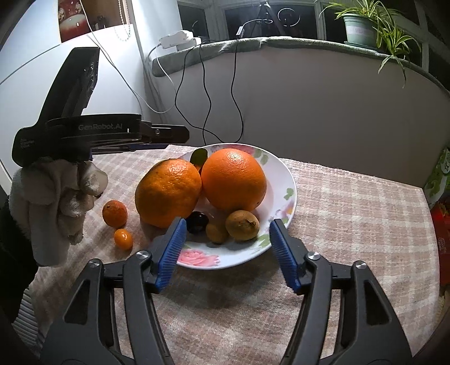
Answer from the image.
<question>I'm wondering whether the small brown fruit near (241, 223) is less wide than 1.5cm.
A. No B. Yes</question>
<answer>A.</answer>
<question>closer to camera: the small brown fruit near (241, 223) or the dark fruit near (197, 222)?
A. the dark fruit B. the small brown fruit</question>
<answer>B.</answer>
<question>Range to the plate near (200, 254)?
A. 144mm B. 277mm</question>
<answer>A.</answer>
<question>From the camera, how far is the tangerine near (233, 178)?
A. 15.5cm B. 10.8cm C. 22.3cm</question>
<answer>A.</answer>
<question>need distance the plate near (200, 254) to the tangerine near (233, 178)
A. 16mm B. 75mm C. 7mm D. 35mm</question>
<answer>B.</answer>
